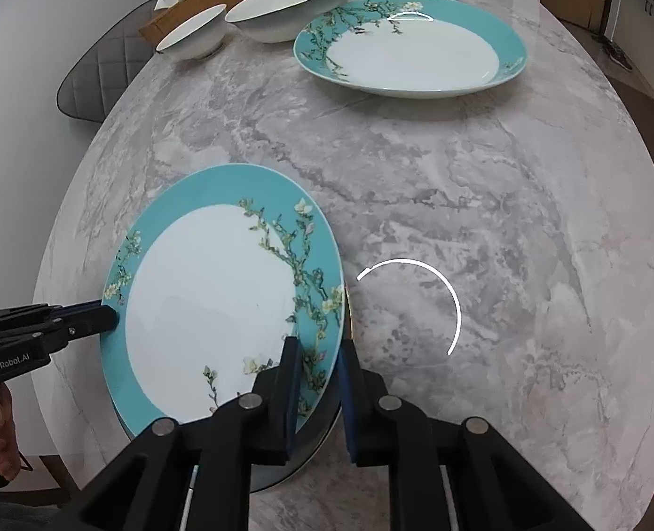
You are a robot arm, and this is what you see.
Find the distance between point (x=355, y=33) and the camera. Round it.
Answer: 9 in, roughly.
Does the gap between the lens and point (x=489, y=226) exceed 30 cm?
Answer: no
